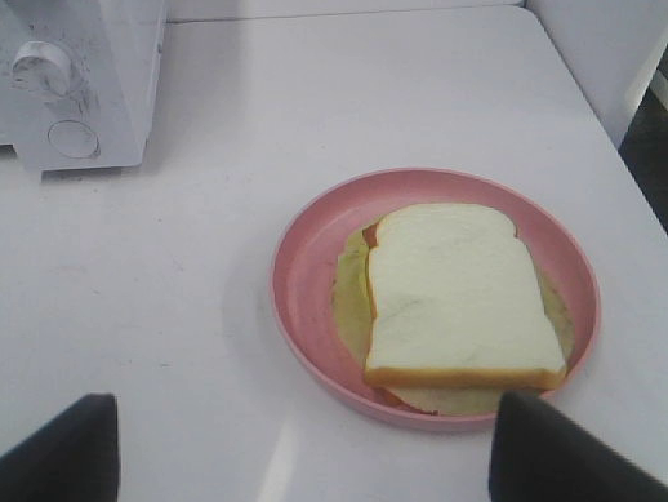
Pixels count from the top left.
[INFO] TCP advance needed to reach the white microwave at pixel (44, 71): 0.346 m
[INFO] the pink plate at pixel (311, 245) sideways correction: Right 0.010 m
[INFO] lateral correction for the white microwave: Left
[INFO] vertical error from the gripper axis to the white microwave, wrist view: Up 0.043 m
